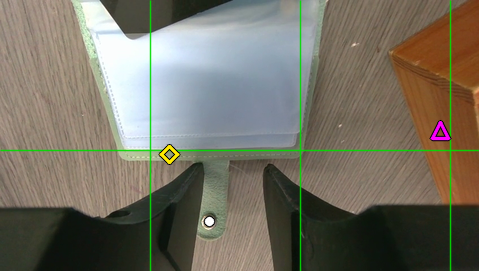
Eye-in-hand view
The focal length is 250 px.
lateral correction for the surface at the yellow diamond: 3 cm left
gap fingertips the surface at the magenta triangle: 11 cm
